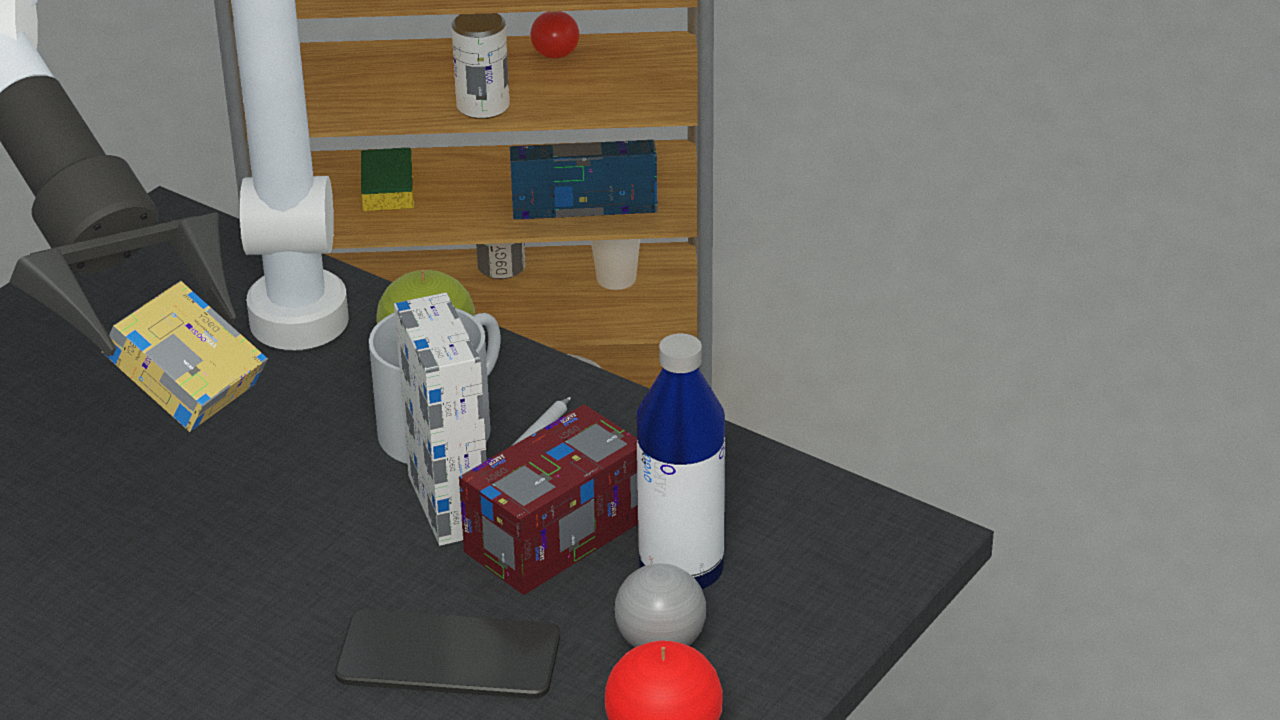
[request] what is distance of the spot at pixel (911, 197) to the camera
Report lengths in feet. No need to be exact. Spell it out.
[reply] Thirteen feet
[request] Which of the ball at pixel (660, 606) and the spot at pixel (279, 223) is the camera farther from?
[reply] The spot at pixel (279, 223)
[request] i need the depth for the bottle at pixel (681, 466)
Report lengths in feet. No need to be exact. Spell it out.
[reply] Six feet
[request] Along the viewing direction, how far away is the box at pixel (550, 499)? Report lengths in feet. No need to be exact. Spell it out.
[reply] Six feet
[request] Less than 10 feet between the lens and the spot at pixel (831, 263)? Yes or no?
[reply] No
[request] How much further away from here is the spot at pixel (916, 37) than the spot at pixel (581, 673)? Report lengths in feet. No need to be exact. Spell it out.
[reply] Eight feet
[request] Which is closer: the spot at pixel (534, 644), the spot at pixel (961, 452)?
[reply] The spot at pixel (534, 644)
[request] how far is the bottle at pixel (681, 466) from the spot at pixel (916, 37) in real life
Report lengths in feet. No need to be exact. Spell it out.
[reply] Nine feet
